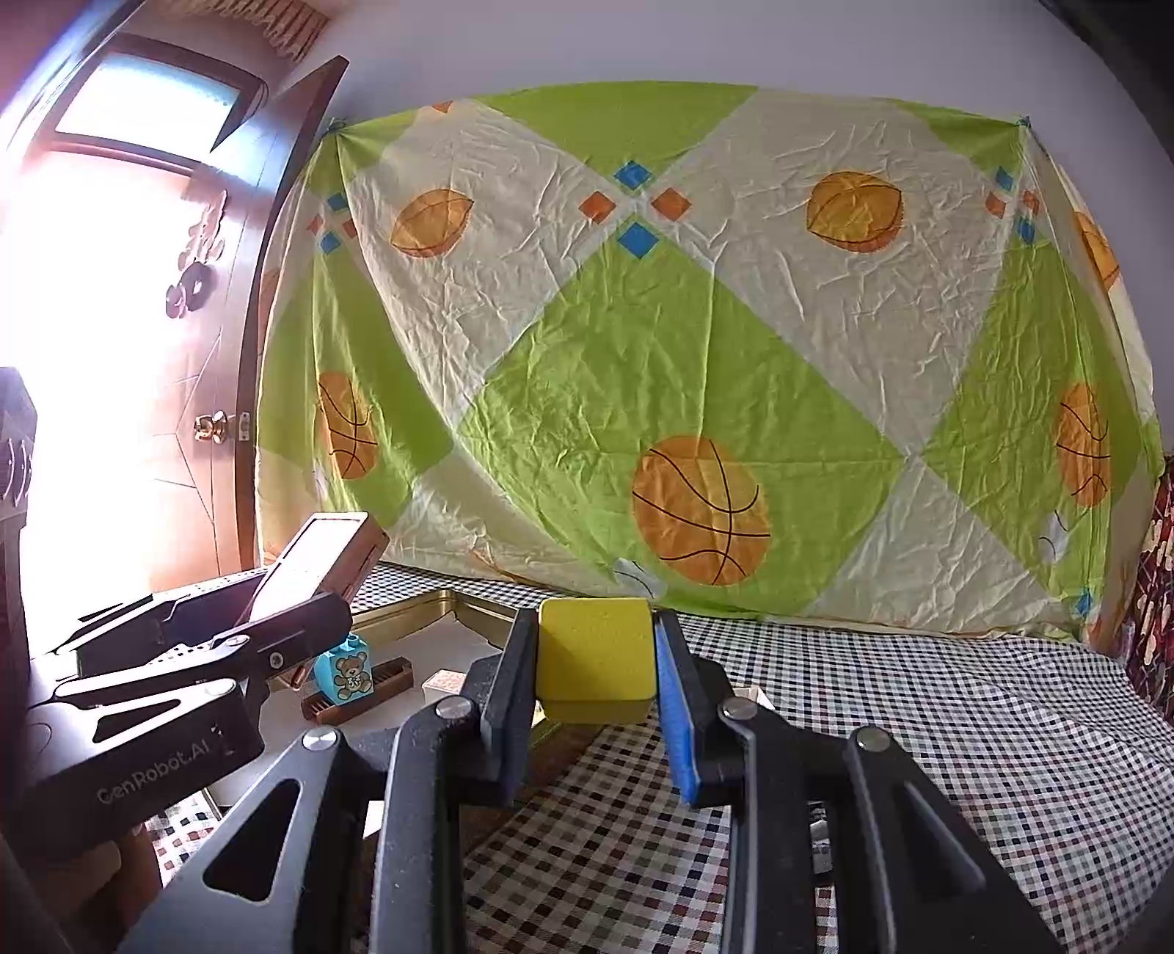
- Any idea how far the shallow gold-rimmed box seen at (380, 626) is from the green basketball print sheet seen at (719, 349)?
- around 428 mm
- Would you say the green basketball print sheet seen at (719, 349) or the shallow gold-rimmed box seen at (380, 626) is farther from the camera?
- the green basketball print sheet
